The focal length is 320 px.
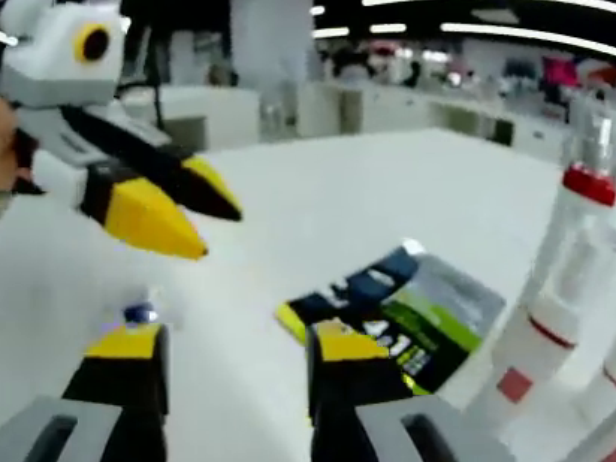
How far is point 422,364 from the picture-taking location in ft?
0.57

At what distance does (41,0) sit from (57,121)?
81 mm

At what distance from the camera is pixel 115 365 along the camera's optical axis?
0.236 feet

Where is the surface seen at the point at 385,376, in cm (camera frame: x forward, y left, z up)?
(8.0, -2.3, -4.0)

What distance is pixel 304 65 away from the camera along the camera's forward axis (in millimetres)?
3842

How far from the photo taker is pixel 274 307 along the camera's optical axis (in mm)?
222

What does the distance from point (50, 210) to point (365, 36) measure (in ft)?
16.52

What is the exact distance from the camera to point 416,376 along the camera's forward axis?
0.548 ft

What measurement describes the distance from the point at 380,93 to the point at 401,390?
3050 millimetres

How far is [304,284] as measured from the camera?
0.809ft

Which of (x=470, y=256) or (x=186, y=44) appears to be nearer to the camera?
(x=470, y=256)

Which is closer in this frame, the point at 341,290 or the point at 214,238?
the point at 341,290

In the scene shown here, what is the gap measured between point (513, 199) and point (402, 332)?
0.37 m

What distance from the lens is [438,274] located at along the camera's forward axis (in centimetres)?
25.8

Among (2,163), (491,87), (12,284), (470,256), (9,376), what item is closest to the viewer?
(9,376)

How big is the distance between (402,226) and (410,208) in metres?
0.05

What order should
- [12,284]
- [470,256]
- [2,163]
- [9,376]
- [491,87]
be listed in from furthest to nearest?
[491,87] > [470,256] > [12,284] > [2,163] > [9,376]

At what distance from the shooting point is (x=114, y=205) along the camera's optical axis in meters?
0.12

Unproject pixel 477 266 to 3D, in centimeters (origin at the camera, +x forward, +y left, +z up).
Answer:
(27.2, -16.4, -3.8)

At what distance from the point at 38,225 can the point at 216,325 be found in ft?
0.94

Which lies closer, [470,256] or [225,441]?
[225,441]

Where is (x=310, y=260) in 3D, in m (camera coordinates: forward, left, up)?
(0.276, -0.002, -0.026)

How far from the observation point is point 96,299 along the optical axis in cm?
20.1
